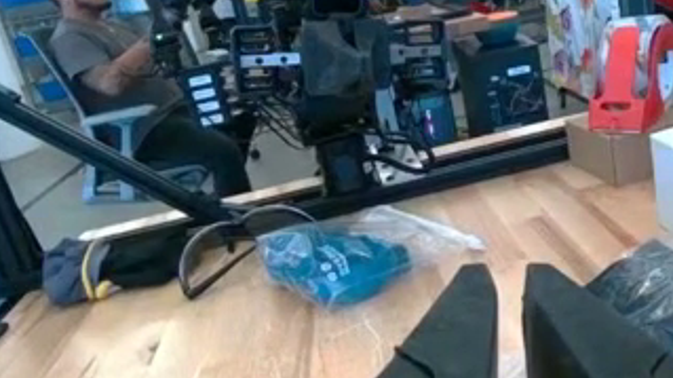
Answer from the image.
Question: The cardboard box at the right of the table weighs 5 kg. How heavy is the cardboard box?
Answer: The cardboard box weighs 5 kg.

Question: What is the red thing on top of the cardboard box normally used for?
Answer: It is a tape dispenser, used for holding packing tape and cutting it to length.

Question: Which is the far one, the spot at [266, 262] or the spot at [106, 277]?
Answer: spot at [106, 277]

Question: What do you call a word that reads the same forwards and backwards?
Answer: It is called a palindrome.

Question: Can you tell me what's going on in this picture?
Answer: A gripper reaches over a wooden tabletop holding a blue item in clear plastic, a pair of glasses and a dark fabric item, with robotic equipment and a seated person behind.

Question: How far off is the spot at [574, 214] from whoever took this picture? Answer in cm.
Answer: 60.2

